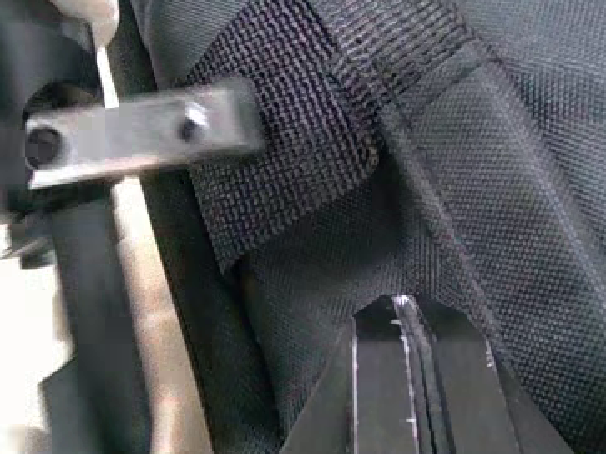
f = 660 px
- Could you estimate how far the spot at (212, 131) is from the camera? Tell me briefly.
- The spot at (212, 131) sits 10.6 centimeters from the camera.
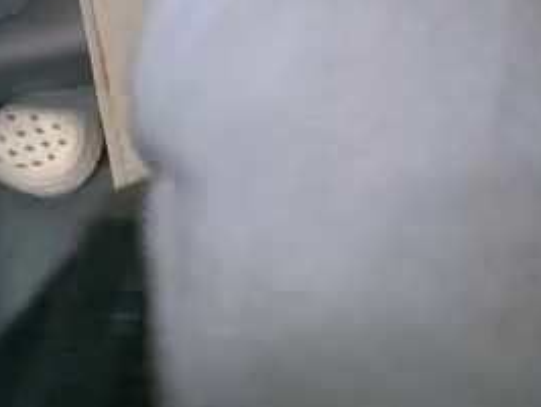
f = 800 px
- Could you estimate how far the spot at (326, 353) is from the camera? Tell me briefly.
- The spot at (326, 353) sits 6.2 centimeters from the camera.
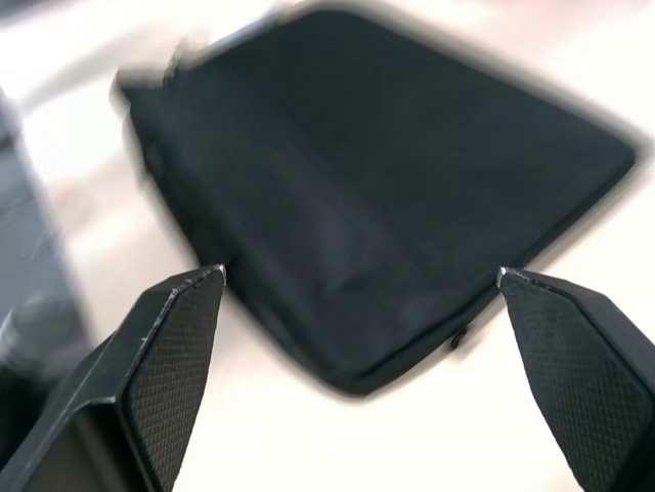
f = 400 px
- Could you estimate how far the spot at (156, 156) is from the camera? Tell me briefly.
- The spot at (156, 156) sits 33.7 centimeters from the camera.
